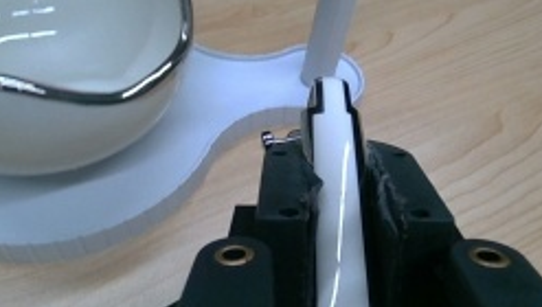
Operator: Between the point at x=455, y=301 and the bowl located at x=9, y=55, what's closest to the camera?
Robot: The point at x=455, y=301.
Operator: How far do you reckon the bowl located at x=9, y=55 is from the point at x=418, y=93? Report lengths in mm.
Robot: ~238 millimetres.
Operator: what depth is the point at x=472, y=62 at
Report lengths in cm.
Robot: ~33.7 centimetres.
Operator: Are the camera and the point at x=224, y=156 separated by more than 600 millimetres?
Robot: No.
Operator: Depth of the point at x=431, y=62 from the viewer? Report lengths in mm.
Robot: ~331 millimetres.
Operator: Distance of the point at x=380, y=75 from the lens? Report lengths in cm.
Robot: ~31.7 centimetres.
